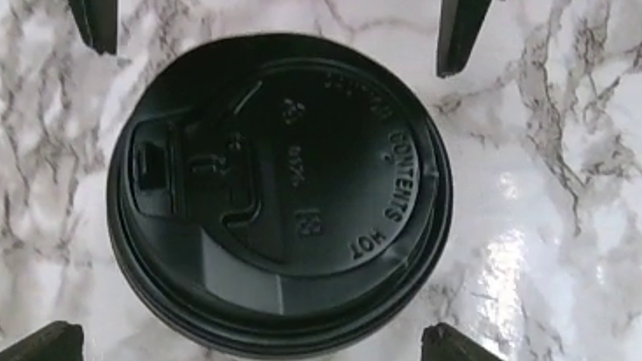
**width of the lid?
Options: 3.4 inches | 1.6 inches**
3.4 inches

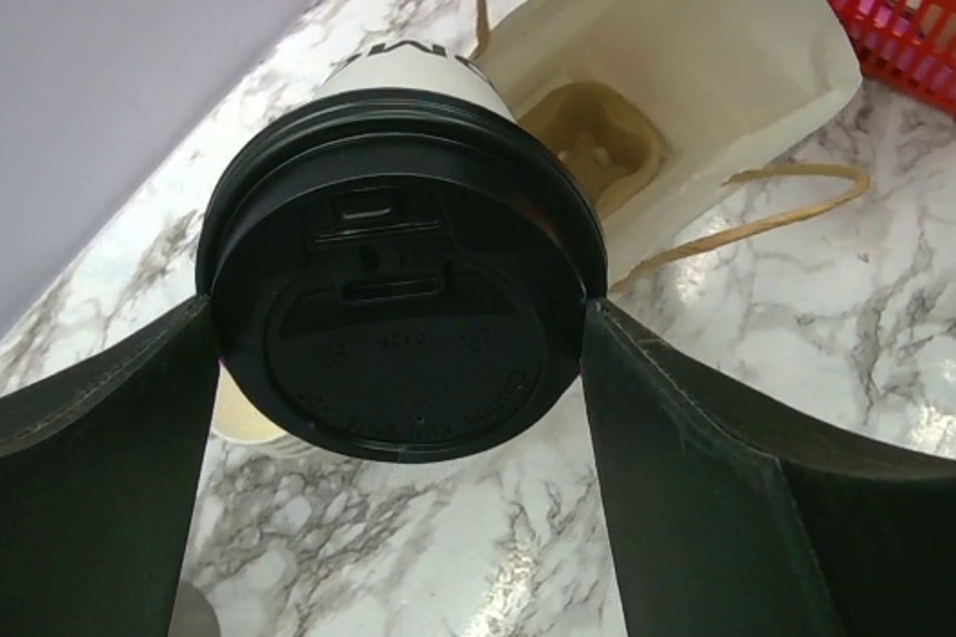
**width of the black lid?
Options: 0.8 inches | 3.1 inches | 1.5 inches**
3.1 inches

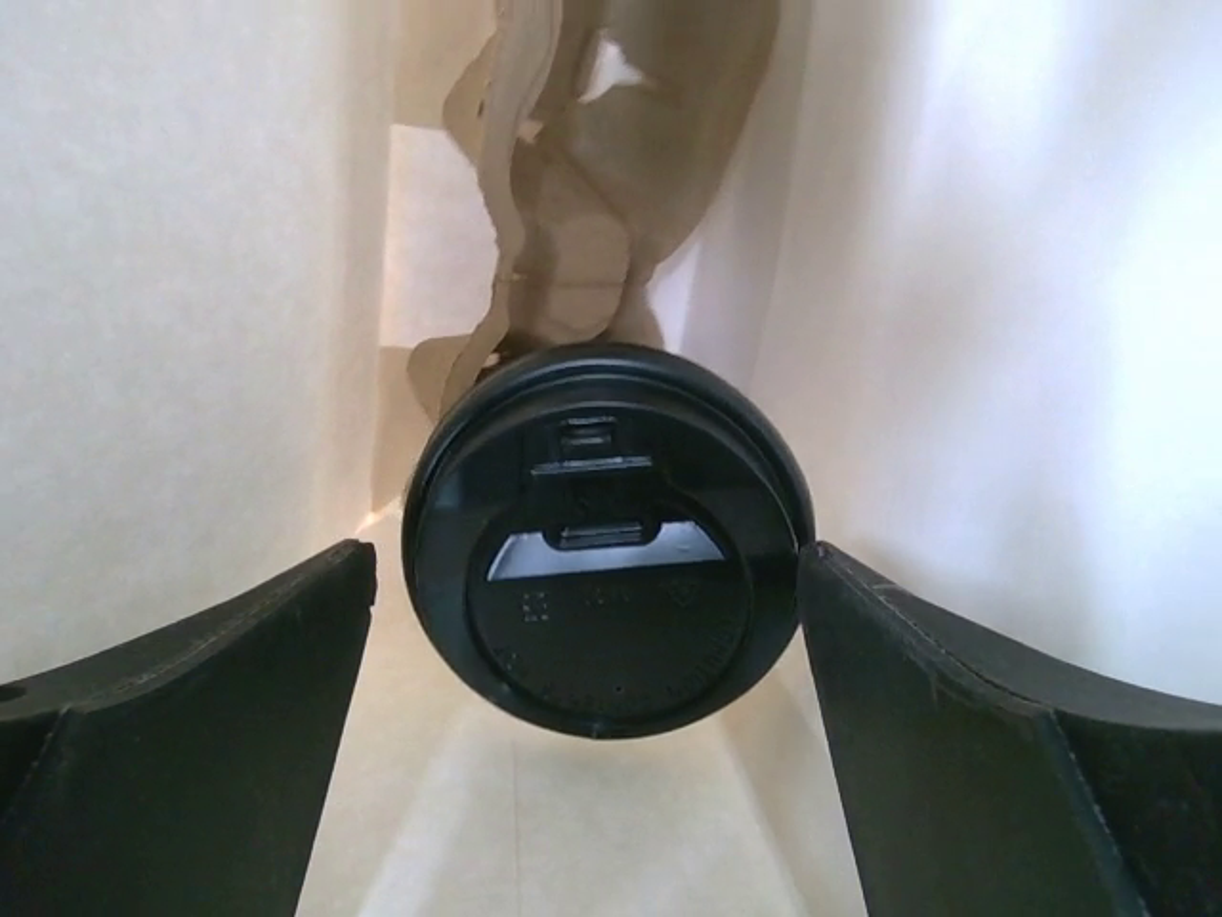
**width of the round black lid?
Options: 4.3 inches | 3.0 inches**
3.0 inches

